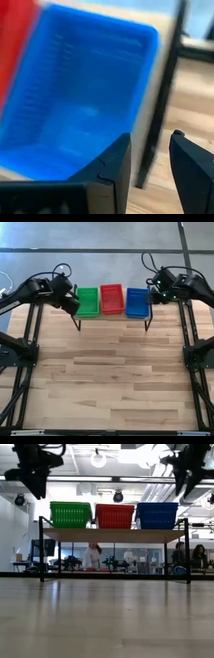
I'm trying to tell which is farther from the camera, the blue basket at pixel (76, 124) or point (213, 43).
Point (213, 43).
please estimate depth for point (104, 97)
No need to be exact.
Approximately 22 cm.
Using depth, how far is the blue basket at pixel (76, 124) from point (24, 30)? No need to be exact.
Approximately 11 cm.
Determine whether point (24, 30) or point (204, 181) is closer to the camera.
Point (204, 181).
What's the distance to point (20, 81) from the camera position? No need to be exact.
Approximately 18 cm.
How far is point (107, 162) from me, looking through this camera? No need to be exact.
Approximately 7 cm.
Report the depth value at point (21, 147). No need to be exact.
Approximately 20 cm.
